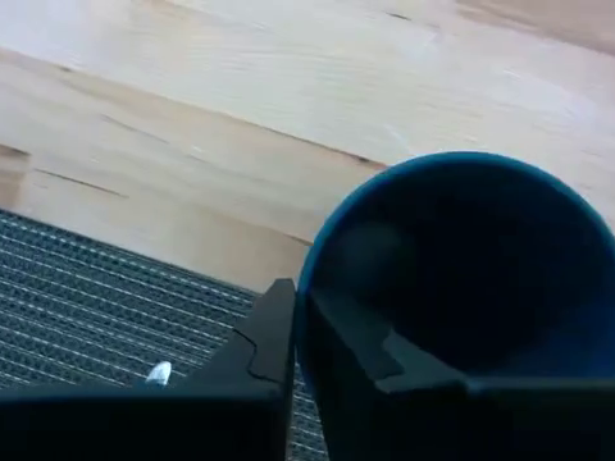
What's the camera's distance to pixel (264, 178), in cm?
Approximately 20.4 centimetres
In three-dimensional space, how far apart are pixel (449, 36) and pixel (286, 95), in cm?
Approximately 8.6 centimetres
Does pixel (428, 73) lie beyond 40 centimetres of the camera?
No
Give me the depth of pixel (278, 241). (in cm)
Approximately 20.3 centimetres
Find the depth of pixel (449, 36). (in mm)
Approximately 212 millimetres
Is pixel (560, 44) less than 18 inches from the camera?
Yes
